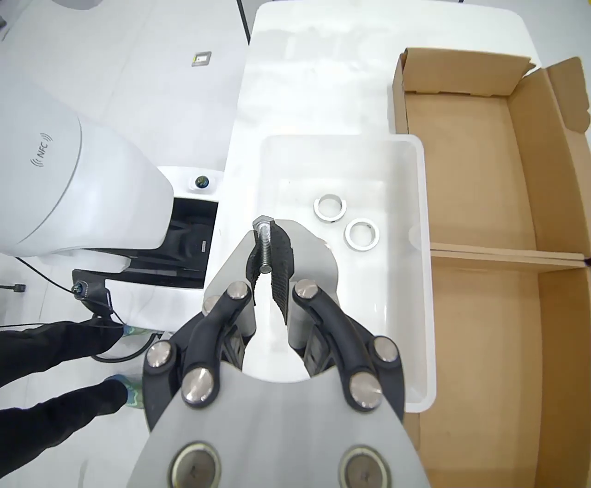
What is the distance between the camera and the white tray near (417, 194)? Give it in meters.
Along the camera's viewing axis, the white tray near (417, 194) is 0.24 m out.
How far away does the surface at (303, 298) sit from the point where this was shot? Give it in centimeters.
From where the picture was taken, the surface at (303, 298) is about 8 cm away.
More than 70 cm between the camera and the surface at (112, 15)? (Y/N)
Y
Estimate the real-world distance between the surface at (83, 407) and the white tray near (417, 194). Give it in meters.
The surface at (83, 407) and the white tray near (417, 194) are 1.12 m apart.
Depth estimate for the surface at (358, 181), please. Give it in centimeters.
The surface at (358, 181) appears at a camera distance of 35 cm.
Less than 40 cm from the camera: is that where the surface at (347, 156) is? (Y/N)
Y
